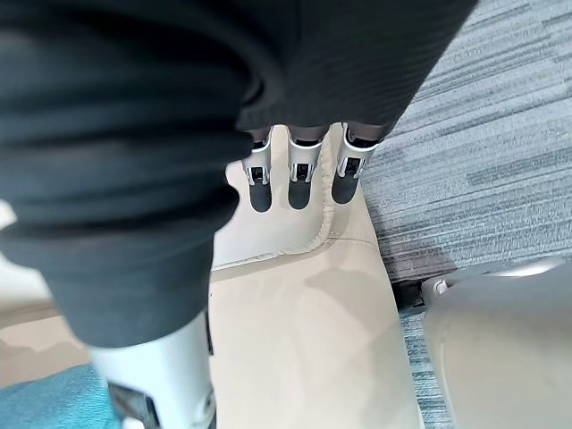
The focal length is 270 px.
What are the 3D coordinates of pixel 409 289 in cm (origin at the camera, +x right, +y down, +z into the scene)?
(26.7, 13.0, 55.1)

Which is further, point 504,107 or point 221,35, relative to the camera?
point 504,107

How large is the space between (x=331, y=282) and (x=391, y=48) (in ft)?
0.74

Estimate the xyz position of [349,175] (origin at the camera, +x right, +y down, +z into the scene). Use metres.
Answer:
(0.042, -0.030, 0.160)

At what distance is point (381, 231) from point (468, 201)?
174mm

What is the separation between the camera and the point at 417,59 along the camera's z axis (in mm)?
66

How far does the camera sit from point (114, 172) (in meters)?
0.05

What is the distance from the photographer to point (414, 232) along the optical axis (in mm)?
563

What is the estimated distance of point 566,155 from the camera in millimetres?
487

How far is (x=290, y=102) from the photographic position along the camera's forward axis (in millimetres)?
73

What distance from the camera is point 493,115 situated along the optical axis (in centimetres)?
54.2

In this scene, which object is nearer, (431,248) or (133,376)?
(133,376)

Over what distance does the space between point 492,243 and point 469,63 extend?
39.1 centimetres

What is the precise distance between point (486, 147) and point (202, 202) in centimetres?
66.0

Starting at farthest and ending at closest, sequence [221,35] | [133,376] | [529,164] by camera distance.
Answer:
[529,164]
[133,376]
[221,35]

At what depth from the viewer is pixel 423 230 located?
0.56 metres

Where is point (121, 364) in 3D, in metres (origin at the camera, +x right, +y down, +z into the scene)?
(-0.039, 0.035, 0.067)

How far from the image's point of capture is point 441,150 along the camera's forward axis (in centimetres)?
56.7

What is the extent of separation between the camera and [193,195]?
61 millimetres

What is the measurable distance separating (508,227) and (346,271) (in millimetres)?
439

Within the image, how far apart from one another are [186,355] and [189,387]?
1.2 cm

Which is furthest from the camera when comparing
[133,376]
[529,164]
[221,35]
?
[529,164]

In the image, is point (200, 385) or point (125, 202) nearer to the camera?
point (125, 202)
